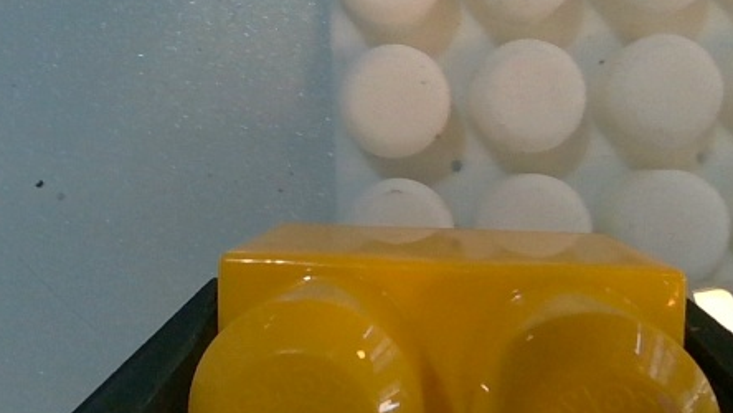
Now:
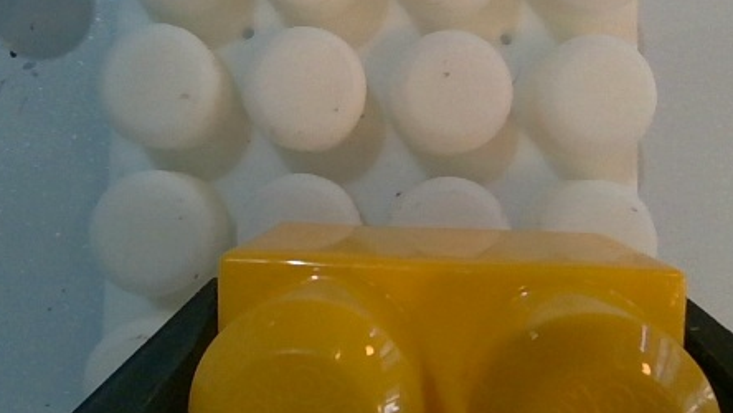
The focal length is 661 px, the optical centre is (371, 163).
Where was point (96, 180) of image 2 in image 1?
[312, 74]
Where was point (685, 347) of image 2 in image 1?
on the gripper
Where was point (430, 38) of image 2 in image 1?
out of view
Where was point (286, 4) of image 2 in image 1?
out of view
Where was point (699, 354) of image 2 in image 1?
on the gripper
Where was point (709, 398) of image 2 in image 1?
on the gripper
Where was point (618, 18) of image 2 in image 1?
out of view
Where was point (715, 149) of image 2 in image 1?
out of view
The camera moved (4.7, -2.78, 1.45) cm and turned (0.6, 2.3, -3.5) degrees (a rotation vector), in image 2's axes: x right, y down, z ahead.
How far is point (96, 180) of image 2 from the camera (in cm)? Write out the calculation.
Same point in image 1: (312, 74)
Lens distortion: small
Corrected for the turn = (312, 74) rotated by (-0.6, -2.3, 3.5) degrees = (291, 76)
Disparity in x = 291 - 96 = 195 px
Pixels from centre = 291 - 371 = -80 px
Depth = (focal length * move right - pixels from centre * move ahead) / disparity = (661 * 4.7 - (-80) * 1.45) / 195 = (3106.7 - (-116)) / 195 = 3222.7 / 195 = 16.5 cm
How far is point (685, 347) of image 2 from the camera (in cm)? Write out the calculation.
Same point in image 1: it moves with the camera, so can't triangulate
Estimated depth: about 8.3 cm
